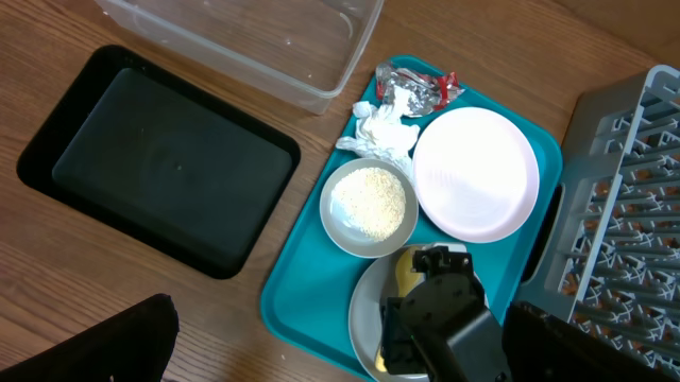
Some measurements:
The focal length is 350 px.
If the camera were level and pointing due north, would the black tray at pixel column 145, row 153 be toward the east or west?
West.
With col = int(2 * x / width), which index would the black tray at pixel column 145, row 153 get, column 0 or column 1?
Column 0.
